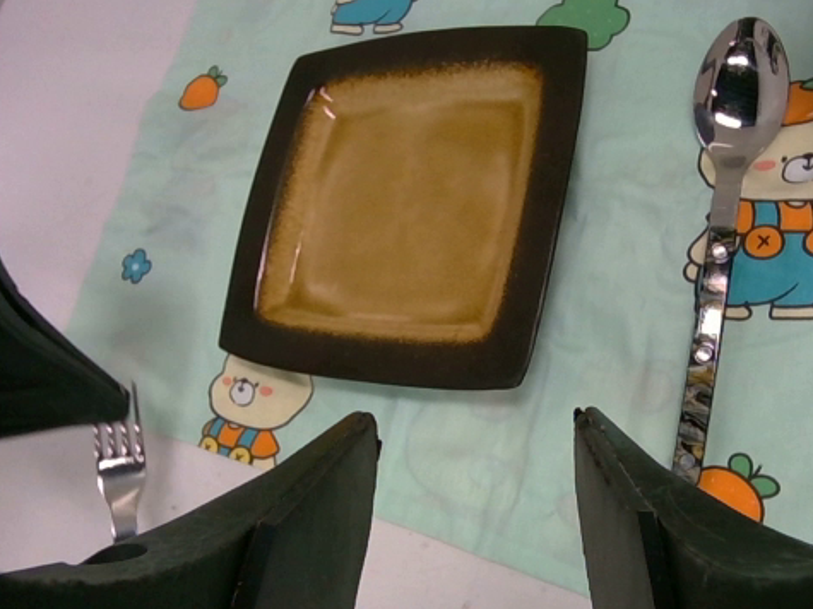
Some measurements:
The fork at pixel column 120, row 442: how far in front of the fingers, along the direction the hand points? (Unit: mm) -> Close to 126 mm.
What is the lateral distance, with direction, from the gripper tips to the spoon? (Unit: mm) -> Maybe 115 mm to the right.
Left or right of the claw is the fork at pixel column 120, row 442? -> Easy: left.
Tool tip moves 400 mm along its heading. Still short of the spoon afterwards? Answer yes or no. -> No
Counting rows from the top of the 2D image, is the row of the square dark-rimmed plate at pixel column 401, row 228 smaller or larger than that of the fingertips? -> The row number is smaller for the square dark-rimmed plate at pixel column 401, row 228.
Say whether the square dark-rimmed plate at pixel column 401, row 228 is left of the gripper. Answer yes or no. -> Yes
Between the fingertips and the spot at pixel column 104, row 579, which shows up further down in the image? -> In the image, the spot at pixel column 104, row 579 appears further down.
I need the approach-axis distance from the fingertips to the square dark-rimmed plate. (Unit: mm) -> I'd say 205 mm.
